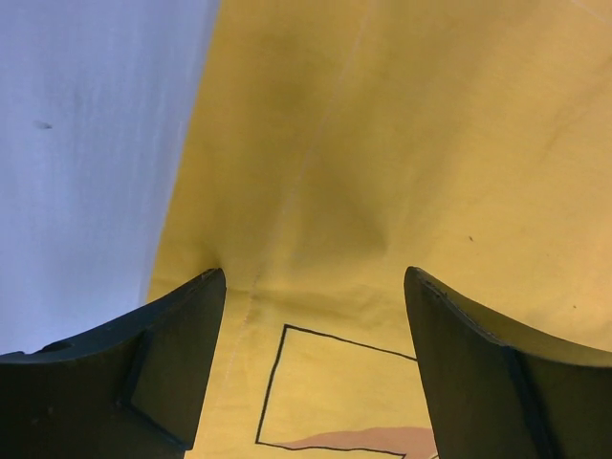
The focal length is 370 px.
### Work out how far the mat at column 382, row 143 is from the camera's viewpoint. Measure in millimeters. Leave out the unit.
141

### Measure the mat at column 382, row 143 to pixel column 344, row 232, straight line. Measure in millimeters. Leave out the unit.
39

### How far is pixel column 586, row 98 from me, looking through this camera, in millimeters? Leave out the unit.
149

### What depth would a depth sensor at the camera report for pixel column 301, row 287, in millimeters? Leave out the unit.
164

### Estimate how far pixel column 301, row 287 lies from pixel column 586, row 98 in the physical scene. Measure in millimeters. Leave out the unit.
140

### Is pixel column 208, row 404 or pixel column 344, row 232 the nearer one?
pixel column 344, row 232

